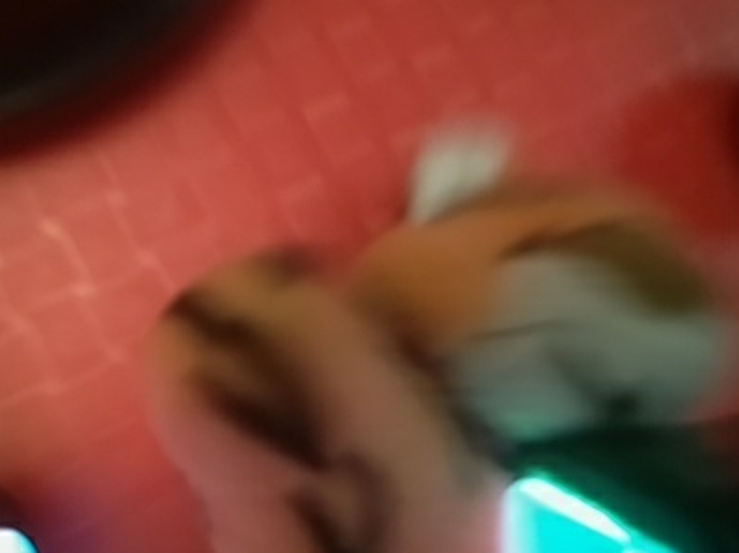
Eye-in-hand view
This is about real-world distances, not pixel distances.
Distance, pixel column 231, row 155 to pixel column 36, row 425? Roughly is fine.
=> It comes to 4 cm.
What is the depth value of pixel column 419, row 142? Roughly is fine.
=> Roughly 8 cm.
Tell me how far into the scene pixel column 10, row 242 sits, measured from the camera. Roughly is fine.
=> 7 cm, roughly.
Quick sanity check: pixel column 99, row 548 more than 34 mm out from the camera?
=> yes
